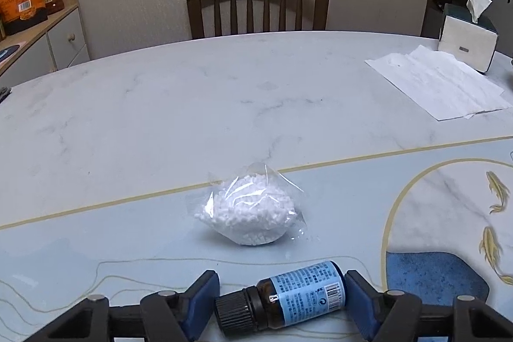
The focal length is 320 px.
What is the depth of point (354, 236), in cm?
19.6
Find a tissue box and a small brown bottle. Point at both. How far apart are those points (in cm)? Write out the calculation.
Tissue box: at (472, 42), depth ≈ 38.2 cm
Small brown bottle: at (300, 295), depth ≈ 13.6 cm
Gap across the image ≈ 39.6 cm
Depth gap = 38.2 - 13.6 = 24.6 cm
Straight-line distance = sqrt(gap across the image^2 + depth gap^2) = sqrt(39.6^2 + 24.6^2) = 46.6 cm
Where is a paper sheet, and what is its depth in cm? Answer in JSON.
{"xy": [446, 86], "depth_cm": 34.6}
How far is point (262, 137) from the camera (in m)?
0.263
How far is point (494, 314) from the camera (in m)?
0.077
